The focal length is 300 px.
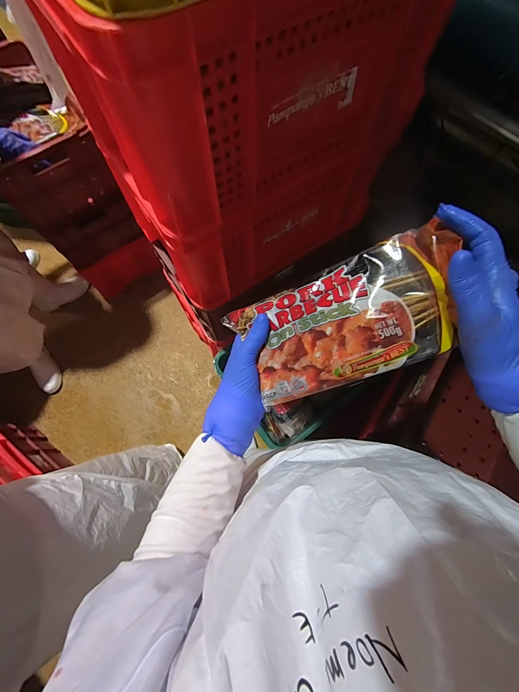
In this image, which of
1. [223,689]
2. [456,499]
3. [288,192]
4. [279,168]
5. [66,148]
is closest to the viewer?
[223,689]

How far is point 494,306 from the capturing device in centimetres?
24.9

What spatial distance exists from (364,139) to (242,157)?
0.843 ft

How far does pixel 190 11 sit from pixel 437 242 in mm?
281

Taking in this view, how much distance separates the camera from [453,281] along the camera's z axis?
0.253 meters

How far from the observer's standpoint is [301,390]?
0.355m

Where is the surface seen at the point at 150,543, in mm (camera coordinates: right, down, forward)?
(-122, 220, 334)

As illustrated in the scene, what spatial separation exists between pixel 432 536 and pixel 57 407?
1550 mm

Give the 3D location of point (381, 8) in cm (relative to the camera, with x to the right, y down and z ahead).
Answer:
(14.7, -40.5, 35.9)

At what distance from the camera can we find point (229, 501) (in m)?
0.359

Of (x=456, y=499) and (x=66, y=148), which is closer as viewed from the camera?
(x=456, y=499)

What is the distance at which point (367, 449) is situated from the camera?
39.7cm

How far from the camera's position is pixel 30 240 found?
5.206ft

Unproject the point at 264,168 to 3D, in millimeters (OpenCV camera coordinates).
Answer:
(7, -269, 453)

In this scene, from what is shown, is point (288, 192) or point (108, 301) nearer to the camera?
point (288, 192)

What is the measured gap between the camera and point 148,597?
0.820 feet

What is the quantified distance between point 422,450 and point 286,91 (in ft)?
2.979

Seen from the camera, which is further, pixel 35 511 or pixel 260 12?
pixel 35 511

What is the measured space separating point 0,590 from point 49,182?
3.519 ft

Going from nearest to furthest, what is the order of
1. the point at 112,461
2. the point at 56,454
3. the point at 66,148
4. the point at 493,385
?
the point at 493,385
the point at 112,461
the point at 66,148
the point at 56,454

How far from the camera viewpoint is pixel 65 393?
1.364 m

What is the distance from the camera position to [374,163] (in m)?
0.592

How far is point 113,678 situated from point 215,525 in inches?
6.46
